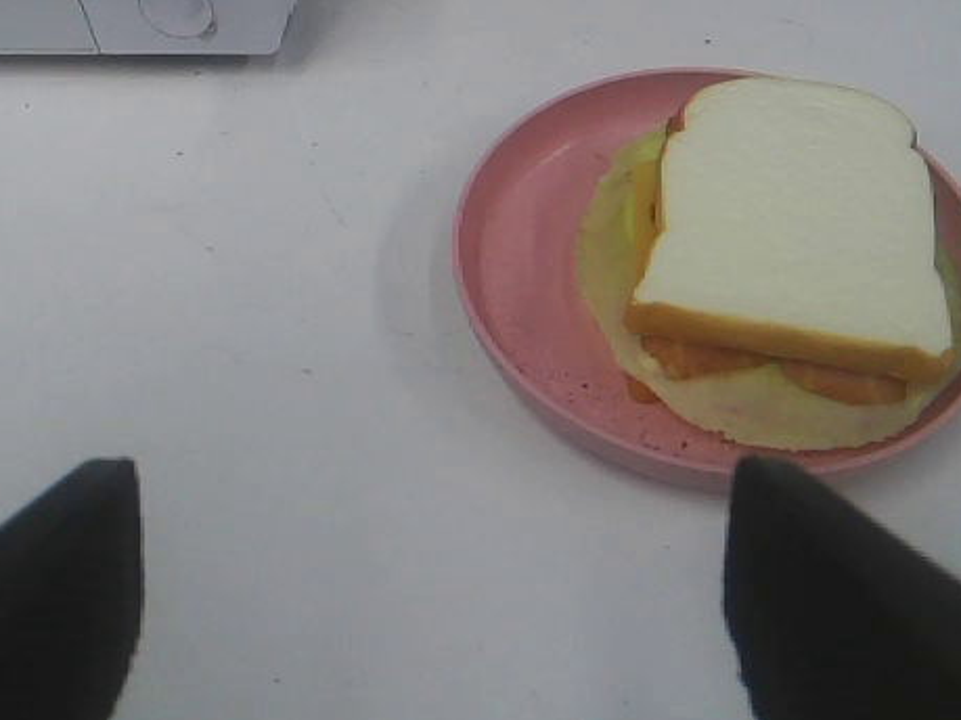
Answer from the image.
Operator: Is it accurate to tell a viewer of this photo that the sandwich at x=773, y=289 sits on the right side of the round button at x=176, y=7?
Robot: Yes
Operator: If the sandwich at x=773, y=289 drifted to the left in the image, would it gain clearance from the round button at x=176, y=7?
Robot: No
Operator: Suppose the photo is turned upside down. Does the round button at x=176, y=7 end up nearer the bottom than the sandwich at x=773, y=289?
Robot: Yes
